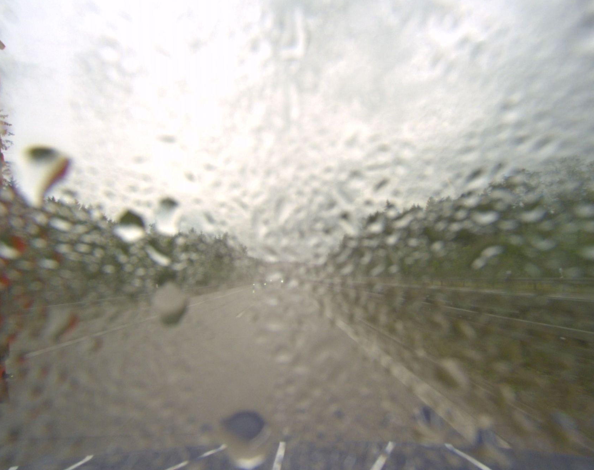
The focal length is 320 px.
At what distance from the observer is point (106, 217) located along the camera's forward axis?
2925 inches

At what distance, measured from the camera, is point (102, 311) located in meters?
16.9

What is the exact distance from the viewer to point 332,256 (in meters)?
3.33

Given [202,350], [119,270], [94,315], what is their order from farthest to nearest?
[119,270] > [94,315] > [202,350]

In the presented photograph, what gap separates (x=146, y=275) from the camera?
27211 mm

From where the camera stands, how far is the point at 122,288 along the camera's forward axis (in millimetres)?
22451

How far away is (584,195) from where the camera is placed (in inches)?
2849

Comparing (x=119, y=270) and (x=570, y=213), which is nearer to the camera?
(x=119, y=270)

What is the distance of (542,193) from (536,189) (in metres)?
3.27

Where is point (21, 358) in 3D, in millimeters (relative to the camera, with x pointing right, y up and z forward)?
(-2605, -1156, 2801)

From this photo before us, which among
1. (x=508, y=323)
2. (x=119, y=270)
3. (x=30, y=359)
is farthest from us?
(x=119, y=270)

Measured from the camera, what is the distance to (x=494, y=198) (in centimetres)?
8077

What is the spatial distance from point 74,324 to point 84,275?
7797 mm

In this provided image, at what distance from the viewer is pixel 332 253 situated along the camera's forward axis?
3544 mm

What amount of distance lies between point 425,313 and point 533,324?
277cm

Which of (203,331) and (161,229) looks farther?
(161,229)

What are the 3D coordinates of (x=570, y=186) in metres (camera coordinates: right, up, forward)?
(59.78, 10.05, 75.76)

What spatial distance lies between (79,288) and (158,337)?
13348mm

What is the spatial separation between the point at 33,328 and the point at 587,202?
3726 inches

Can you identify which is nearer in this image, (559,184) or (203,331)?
(203,331)

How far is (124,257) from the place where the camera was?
23228 millimetres

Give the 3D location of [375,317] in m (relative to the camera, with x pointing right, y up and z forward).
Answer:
(2.77, -2.97, 11.30)

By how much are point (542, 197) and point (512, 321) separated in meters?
86.4
